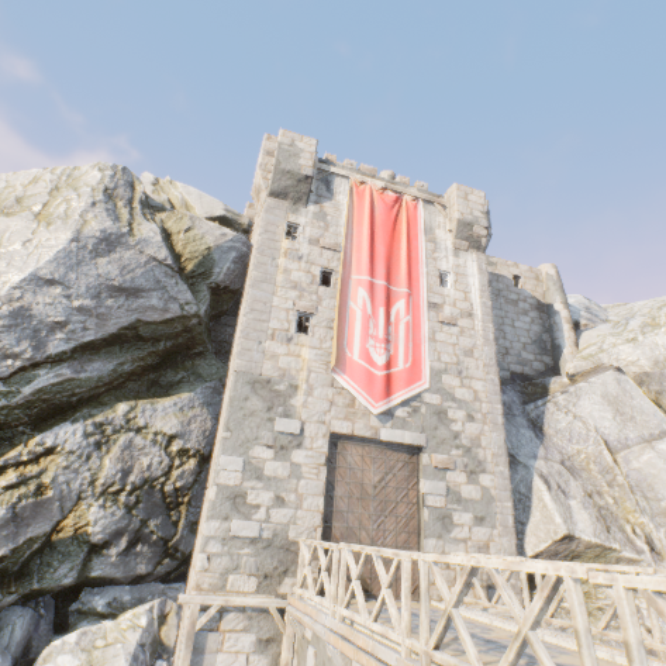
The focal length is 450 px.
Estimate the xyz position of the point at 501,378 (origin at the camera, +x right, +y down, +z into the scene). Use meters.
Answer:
(7.35, 1.86, 19.84)

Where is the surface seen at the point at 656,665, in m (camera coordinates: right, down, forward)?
(4.68, 4.74, 7.01)

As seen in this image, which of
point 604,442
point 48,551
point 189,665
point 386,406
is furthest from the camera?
point 604,442

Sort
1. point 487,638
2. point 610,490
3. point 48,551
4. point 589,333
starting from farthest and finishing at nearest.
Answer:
point 589,333, point 610,490, point 48,551, point 487,638

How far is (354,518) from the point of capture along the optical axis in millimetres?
12998

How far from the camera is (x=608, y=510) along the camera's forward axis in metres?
15.2

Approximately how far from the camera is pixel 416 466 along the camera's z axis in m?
14.1

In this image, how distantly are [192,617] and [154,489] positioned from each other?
132 inches

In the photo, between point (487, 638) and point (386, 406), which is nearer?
point (487, 638)

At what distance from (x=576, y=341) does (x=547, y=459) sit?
729 cm

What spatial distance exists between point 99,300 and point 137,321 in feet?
3.93

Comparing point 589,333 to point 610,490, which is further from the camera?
point 589,333

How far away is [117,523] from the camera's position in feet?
39.4

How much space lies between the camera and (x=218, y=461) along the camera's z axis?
12.2 m

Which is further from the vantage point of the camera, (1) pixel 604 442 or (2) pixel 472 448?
(1) pixel 604 442

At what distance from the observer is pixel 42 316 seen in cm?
1186

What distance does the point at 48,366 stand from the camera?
1169cm

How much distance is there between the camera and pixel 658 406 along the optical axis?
59.9 feet

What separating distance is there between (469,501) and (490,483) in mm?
992

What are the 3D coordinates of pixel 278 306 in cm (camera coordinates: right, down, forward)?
(-174, -91, 1429)

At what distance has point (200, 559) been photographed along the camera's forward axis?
37.2ft

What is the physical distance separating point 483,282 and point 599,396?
6507 mm

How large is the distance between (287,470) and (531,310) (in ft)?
49.5
